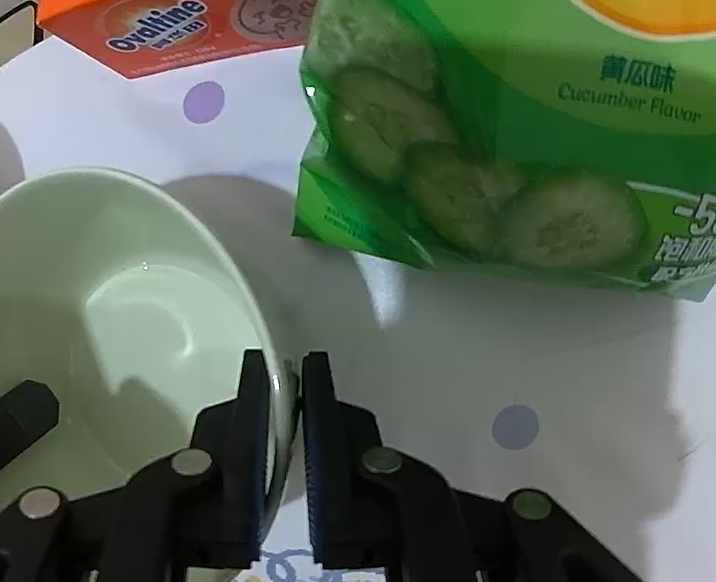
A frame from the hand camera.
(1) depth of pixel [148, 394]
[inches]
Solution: Its depth is about 5.8 in.
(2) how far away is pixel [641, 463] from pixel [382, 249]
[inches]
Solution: Just about 4.4 in.
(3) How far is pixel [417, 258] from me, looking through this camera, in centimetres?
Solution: 12.2 cm from the camera.
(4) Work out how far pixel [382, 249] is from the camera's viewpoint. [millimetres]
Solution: Approximately 128 mm.
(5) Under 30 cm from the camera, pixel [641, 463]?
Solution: Yes
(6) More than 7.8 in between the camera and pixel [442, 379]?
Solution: No
